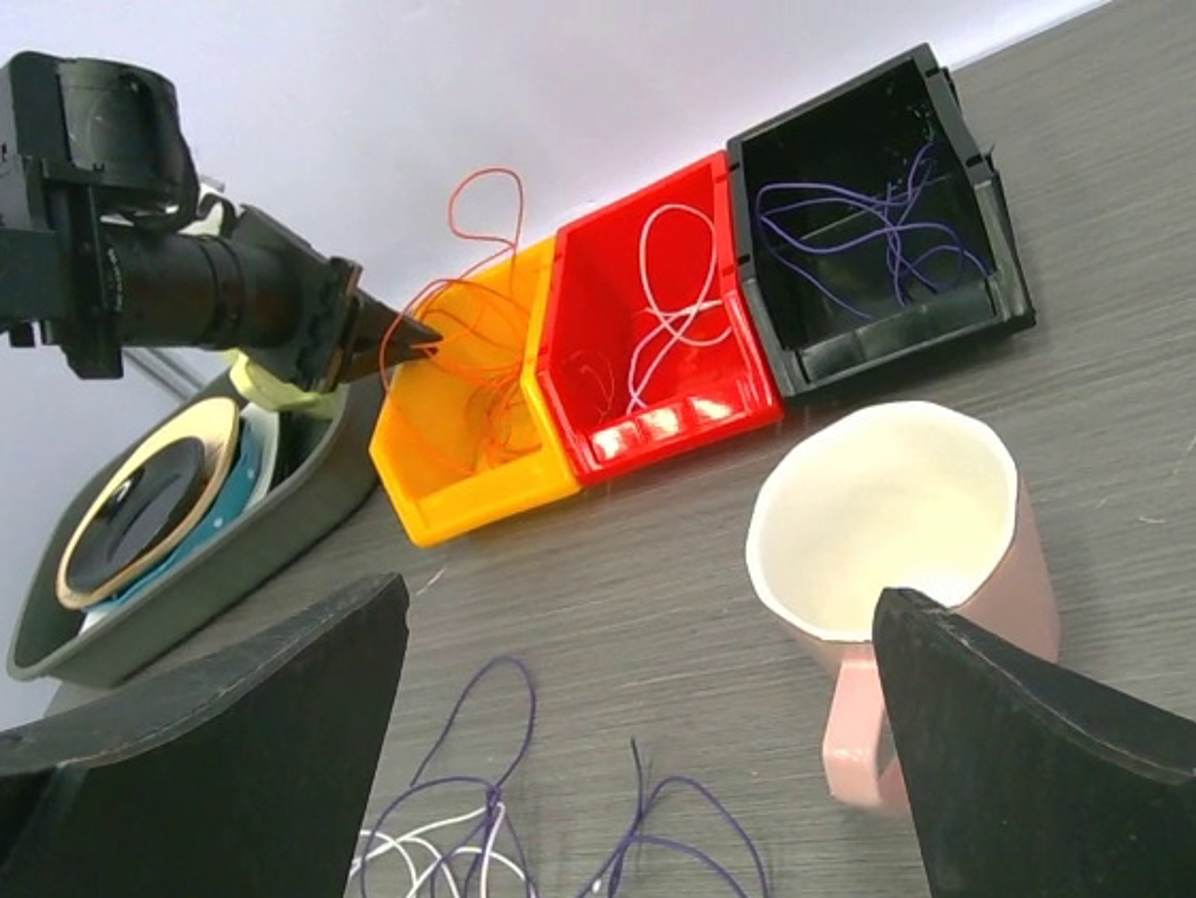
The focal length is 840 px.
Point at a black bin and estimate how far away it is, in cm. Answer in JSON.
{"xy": [841, 310], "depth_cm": 47.0}
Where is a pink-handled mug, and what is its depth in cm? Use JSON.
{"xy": [907, 495], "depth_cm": 27.8}
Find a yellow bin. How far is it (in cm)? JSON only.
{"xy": [465, 453], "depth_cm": 56.2}
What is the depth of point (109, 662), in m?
0.624
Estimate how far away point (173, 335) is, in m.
0.398
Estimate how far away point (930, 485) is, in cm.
27.1
